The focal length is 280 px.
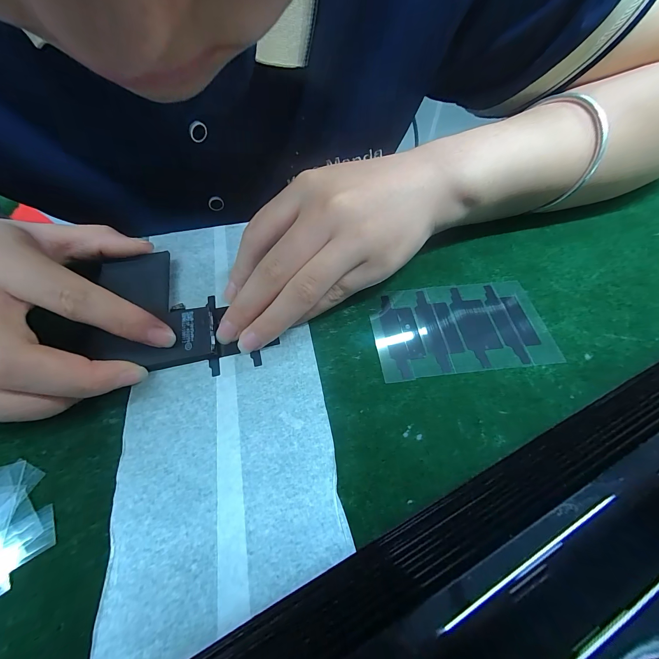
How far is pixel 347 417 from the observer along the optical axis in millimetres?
132

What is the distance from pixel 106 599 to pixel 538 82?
13.42 inches

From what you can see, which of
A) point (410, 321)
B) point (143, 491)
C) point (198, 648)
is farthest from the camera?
point (410, 321)

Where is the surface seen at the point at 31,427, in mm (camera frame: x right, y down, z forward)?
(-136, 45, 130)

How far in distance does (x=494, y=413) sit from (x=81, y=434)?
18.9cm

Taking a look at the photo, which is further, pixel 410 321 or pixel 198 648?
pixel 410 321

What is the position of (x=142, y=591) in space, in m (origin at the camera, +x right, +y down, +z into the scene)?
(-0.066, 0.092, 0.100)

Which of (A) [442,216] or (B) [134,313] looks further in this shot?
(A) [442,216]

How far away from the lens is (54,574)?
10.3 centimetres

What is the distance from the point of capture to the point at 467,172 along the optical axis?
0.15 meters

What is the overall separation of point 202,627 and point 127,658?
0.02 metres

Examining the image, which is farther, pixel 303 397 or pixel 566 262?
pixel 566 262

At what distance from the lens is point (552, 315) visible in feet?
0.53

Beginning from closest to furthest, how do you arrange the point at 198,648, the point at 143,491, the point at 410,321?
the point at 198,648 → the point at 143,491 → the point at 410,321

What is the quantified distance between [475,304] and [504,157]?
0.268 feet

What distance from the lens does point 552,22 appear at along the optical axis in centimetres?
15.6

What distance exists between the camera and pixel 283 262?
0.13 m

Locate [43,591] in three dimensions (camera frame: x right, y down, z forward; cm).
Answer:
(-10.1, 9.3, 10.0)

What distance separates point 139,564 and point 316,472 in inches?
2.79

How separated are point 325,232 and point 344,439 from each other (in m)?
0.10

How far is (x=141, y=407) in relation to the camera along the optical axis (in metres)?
0.13

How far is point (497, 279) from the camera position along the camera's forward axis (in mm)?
175

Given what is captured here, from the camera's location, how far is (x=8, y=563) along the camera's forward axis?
0.10m
